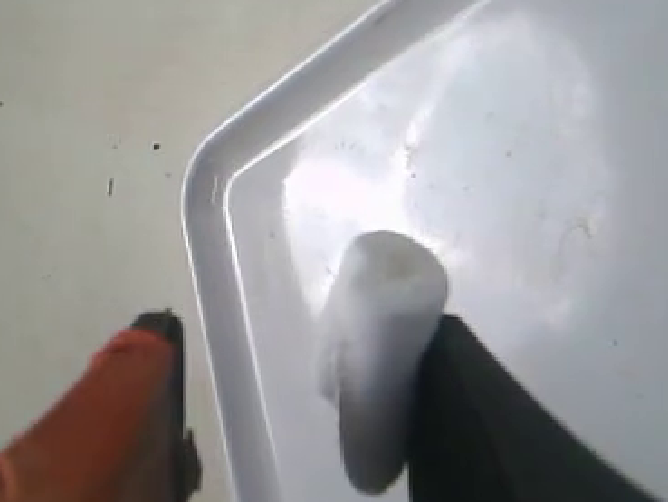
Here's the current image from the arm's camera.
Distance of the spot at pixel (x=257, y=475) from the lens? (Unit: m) Maybe 0.328 m.
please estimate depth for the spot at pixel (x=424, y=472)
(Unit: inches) About 4.4 in from the camera.
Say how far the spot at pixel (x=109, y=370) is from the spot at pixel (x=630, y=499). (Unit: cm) Straight line: 5.4 cm.
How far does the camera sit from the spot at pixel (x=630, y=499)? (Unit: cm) Estimated at 8.0 cm.
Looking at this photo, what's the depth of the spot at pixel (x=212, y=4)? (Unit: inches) About 14.3 in from the camera.
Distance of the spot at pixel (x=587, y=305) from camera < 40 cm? yes
